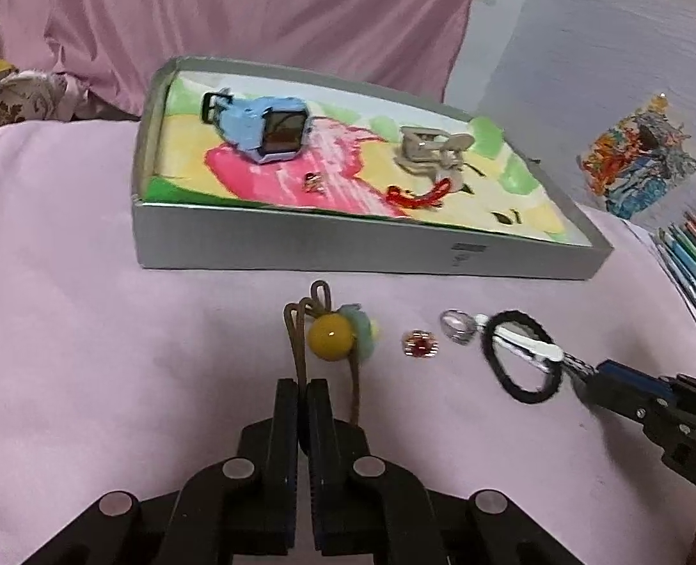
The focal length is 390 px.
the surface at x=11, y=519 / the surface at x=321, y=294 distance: 161 millimetres
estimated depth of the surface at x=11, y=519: 71 millimetres
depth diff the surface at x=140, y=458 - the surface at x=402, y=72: -1071 millimetres
